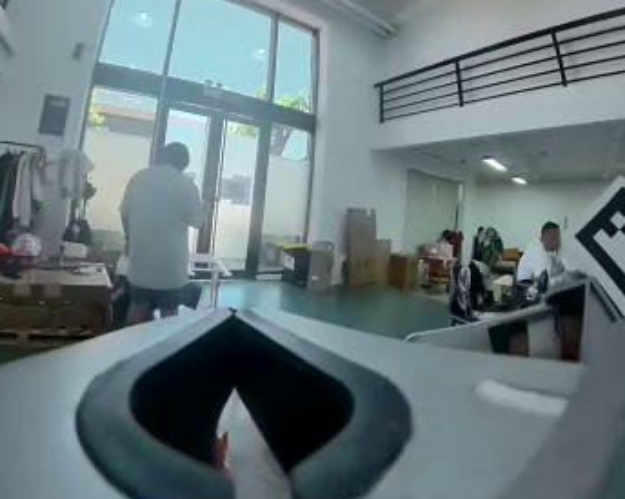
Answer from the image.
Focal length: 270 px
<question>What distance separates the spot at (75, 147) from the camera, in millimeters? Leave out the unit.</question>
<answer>2035</answer>
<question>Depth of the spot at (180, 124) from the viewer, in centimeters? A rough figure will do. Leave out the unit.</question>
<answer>299</answer>
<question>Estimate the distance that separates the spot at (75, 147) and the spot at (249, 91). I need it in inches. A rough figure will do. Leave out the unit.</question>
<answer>100</answer>
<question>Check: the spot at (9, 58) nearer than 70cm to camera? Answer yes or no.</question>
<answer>No</answer>
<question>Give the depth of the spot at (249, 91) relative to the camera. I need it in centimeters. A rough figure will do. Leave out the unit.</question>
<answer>348</answer>
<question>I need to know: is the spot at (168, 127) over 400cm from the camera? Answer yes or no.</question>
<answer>No</answer>
